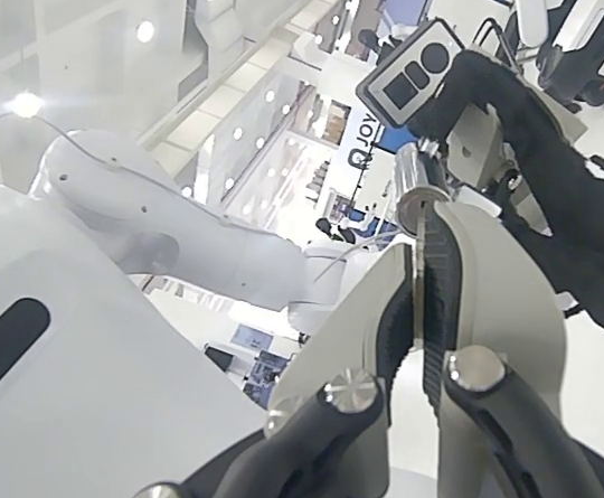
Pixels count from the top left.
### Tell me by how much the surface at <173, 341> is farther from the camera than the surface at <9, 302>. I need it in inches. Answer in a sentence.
The distance from the camera to the surface at <173, 341> exceeds that to the surface at <9, 302> by 3.2 inches.

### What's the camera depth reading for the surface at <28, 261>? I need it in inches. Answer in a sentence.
The camera sees the surface at <28, 261> at a depth of 15.0 inches.

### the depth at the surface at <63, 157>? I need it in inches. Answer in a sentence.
From where the picture was taken, the surface at <63, 157> is about 22.1 inches away.

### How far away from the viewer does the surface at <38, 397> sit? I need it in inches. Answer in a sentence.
The distance from the camera to the surface at <38, 397> is 13.6 inches.

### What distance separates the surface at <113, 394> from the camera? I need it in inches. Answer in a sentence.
The range from the camera to the surface at <113, 394> is 14.9 inches.

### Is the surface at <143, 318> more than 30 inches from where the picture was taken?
No

